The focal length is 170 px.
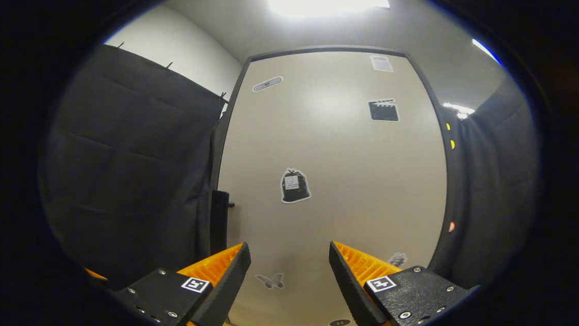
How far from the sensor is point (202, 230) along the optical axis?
775 millimetres

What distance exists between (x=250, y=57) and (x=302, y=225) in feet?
1.536

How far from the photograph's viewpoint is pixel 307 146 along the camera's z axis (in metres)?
0.235

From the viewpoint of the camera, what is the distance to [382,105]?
21.3 centimetres

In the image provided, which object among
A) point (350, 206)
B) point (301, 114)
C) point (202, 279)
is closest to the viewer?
point (202, 279)

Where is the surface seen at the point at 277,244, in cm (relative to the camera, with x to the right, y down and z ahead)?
(-1.8, 13.7, 21.5)

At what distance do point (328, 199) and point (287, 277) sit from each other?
15.7 centimetres

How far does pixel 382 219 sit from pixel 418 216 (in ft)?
0.187

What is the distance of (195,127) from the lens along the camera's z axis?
1.033 meters

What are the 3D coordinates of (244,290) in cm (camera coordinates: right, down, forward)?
(-8.7, 27.0, 20.9)

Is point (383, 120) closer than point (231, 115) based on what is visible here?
Yes

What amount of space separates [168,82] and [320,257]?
1.365 metres

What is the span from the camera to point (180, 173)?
846 millimetres

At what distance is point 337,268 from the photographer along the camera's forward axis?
0.349 feet

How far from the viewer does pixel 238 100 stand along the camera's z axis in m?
0.307

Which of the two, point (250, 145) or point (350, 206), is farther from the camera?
point (250, 145)

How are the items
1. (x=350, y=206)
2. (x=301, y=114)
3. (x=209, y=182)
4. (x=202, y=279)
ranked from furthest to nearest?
1. (x=209, y=182)
2. (x=301, y=114)
3. (x=350, y=206)
4. (x=202, y=279)

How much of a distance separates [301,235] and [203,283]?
16.7 cm

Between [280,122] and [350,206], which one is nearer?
[350,206]

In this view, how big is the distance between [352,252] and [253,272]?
0.641 feet

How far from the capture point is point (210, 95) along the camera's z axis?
3.999ft

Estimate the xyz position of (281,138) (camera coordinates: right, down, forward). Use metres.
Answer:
(-0.012, -0.043, 0.252)

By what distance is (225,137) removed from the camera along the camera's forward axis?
292mm
